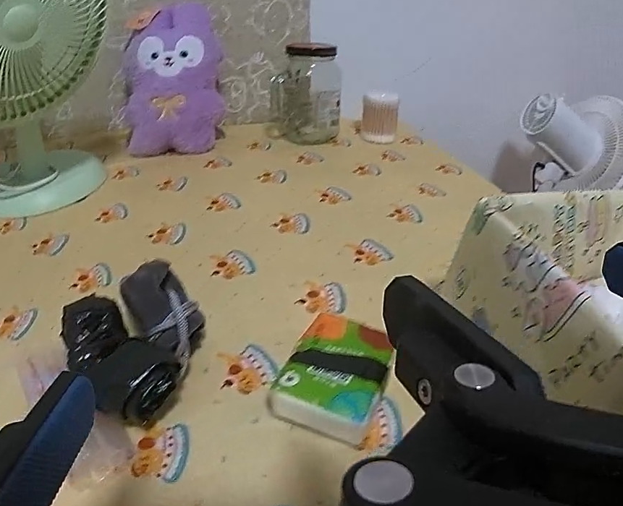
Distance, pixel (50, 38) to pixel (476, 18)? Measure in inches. 28.6 in
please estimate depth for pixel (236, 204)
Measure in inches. 18.1 in
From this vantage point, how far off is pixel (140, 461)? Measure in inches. 8.0 in
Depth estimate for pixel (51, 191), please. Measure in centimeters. 44.0 cm
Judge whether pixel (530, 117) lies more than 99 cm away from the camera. No
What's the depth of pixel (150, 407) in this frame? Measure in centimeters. 20.4 cm
